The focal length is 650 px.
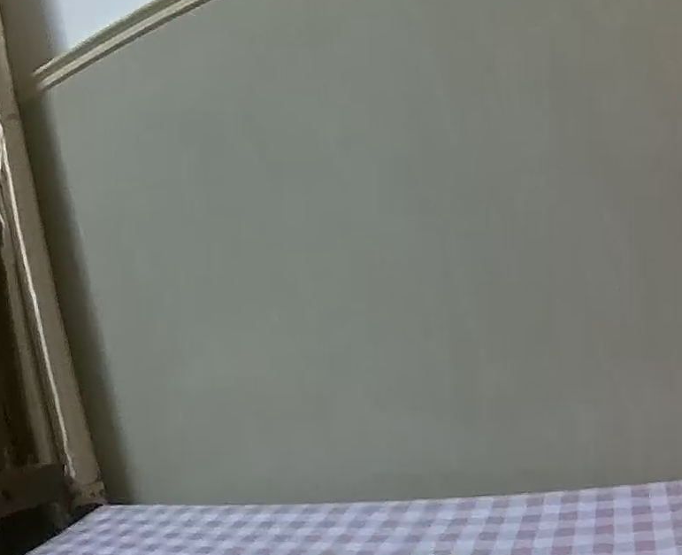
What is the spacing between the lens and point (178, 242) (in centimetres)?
69.3

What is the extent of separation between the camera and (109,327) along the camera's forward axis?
0.739 meters

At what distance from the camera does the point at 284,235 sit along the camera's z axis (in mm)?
644

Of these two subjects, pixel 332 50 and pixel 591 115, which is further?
pixel 332 50

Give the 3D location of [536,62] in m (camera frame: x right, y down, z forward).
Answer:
(0.174, -0.190, 0.540)

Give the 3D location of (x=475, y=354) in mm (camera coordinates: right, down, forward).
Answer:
(119, 64, 574)

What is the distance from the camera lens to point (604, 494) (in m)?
0.481

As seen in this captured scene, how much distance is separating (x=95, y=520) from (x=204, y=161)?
40.4 centimetres

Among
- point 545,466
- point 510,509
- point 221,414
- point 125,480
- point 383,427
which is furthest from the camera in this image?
point 125,480

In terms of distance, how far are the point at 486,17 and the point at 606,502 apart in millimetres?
414

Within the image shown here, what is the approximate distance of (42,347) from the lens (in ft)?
2.333

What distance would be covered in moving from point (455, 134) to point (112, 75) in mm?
405

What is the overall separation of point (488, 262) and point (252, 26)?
1.090ft

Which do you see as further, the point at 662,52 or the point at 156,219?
the point at 156,219

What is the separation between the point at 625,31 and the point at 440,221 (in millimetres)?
245

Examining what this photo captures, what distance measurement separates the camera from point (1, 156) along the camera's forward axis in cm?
72.1

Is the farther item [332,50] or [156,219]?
[156,219]

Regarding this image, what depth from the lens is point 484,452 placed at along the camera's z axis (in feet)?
1.876

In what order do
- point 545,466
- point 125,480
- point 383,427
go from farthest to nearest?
point 125,480 → point 383,427 → point 545,466

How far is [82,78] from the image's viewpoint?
0.739m

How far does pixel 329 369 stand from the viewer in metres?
0.631

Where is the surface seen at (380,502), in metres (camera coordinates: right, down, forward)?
(0.039, 0.197, 0.565)

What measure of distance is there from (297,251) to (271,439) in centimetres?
19.3
